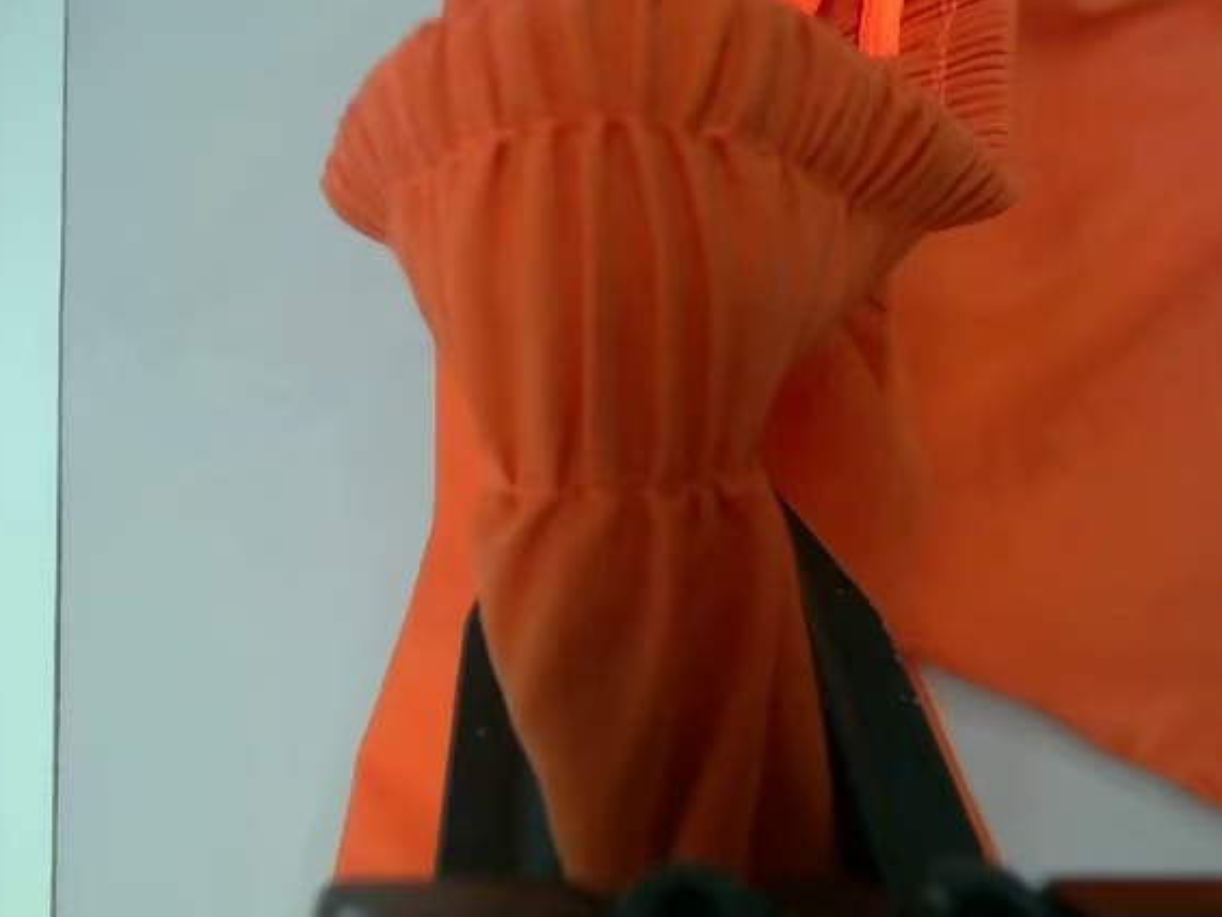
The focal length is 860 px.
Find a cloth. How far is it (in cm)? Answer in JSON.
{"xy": [1002, 420], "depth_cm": 16.6}
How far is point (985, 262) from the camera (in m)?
0.178
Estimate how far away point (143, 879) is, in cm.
23.5
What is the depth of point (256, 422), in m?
0.284
